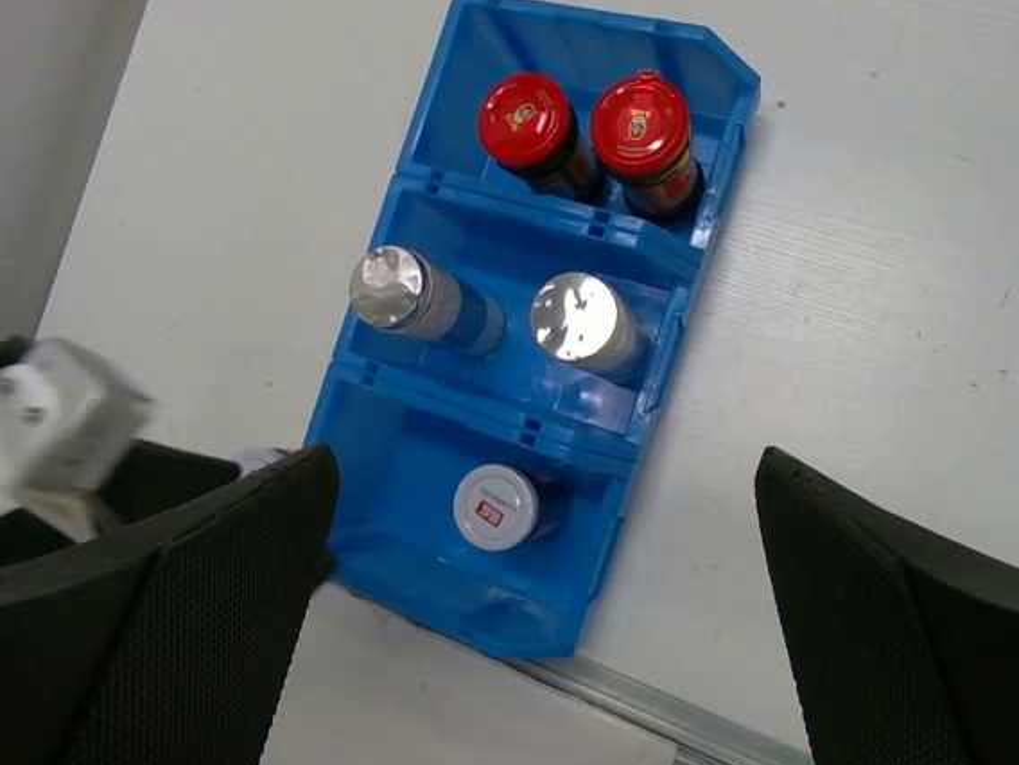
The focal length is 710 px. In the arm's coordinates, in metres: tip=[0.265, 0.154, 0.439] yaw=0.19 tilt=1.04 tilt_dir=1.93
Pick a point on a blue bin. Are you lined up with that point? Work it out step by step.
Blue bin: pixel (413, 388)
Where the gripper would land, going straight down: (721, 470)
Offset right in the image ≈ -0.209 m
Offset up in the image ≈ 0.057 m
Image right, in the arm's axes = (cos(yaw), sin(yaw)) = (cos(0.19), sin(0.19)) = (0.982, 0.189)
Image up, in the arm's axes = (-sin(yaw), cos(yaw)) = (-0.189, 0.982)
Move = offset right × image right + offset up × image up = -0.209 × (0.982, 0.189) + 0.057 × (-0.189, 0.982) = (-0.216, 0.016) m
Goal = tip + move = (0.265, 0.154) + (-0.216, 0.016) = (0.049, 0.170) m
Length of the move = √((-0.216)² + 0.016²) = 0.217 m
Lined up (within 0.02 m)? 0.217 ≥ 0.02, so no
